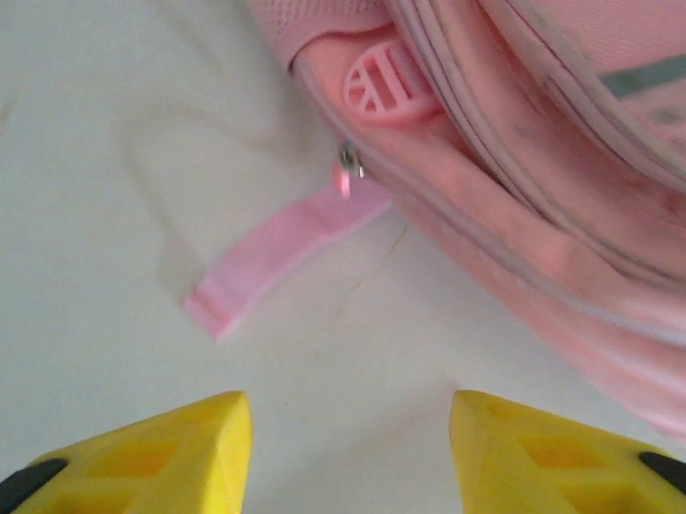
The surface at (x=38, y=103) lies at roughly 209mm from the camera.
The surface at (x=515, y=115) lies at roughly 147mm from the camera.
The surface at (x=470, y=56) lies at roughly 149mm from the camera.
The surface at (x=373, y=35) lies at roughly 172mm from the camera.
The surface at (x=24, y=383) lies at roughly 197mm from the camera.
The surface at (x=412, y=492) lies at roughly 202mm from the camera.
